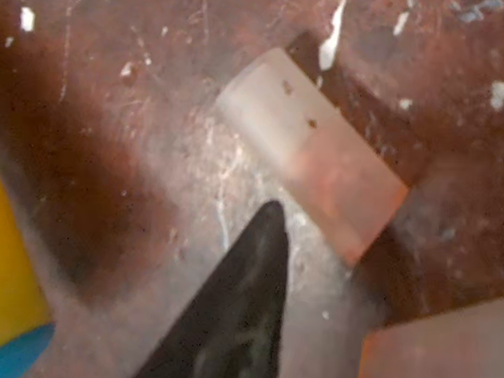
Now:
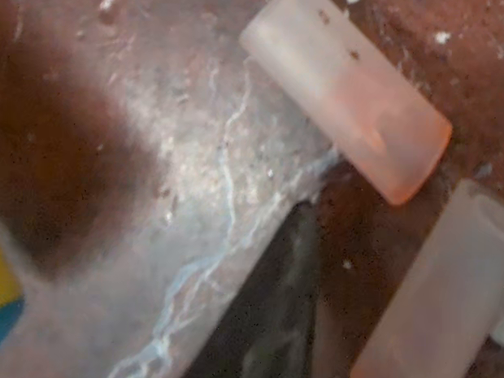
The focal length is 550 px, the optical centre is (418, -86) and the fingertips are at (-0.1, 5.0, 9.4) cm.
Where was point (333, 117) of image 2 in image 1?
[292, 182]
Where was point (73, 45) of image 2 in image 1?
[103, 104]
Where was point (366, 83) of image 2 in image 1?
[322, 151]
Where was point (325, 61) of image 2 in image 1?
[286, 129]
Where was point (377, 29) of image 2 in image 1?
[346, 95]
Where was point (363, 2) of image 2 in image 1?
[334, 69]
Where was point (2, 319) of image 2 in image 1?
[34, 339]
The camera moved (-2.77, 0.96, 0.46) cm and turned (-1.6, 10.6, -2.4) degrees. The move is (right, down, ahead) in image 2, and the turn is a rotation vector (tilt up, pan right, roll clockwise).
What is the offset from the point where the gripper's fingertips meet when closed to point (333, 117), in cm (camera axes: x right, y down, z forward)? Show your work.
In image 1: (292, 182)
Lens distortion: small
With the camera's turn undone = (292, 182) rotated by (1.6, -10.6, 2.4) degrees = (170, 172)
Parallax in x = 170 - 333 = -163 px
Pixels from centre = 170 - 418 = -248 px
Depth = (focal length * move right - pixels from centre * move ahead) / parallax = (550 * (-2.77) - (-248) * 0.46) / (-163) = (-1523.5 - (-114.08)) / (-163) = -1409.42 / (-163) = 8.6 cm
Right of the camera ~ -1.3 cm
Down from the camera ~ 3.0 cm
Offset = (right, down, depth) - fingertips = (-1.3, 3.0, 8.6) - (-0.1, 5.0, 9.4) = (-1.2, -2.0, -0.8) cm
Between the fingers? no
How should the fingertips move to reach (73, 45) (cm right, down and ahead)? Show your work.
In image 1: (103, 104)
Lens distortion: small
With the camera's turn undone = (103, 104) rotated by (1.6, -10.6, 2.4) degrees = (-55, 95)
Parallax in x = -55 - 73 = -128 px
Pixels from centre = -55 - 418 = -473 px
Depth = (focal length * move right - pixels from centre * move ahead) / parallax = (550 * (-2.77) - (-473) * 0.46) / (-128) = (-1523.5 - (-217.58)) / (-128) = -1305.92 / (-128) = 10.2 cm
Right of the camera = (x - centre x) * depth / focal length = (73 - 418) * 10.2 / 550 = -6.4 cm
Down from the camera = (y - centre y) * depth / focal length = (45 - (-86)) * 10.2 / 550 = 2.4 cm
Offset = (right, down, depth) - fingertips = (-6.4, 2.4, 10.2) - (-0.1, 5.0, 9.4) = (-6.3, -2.6, 0.8) cm
Between the fingers? no
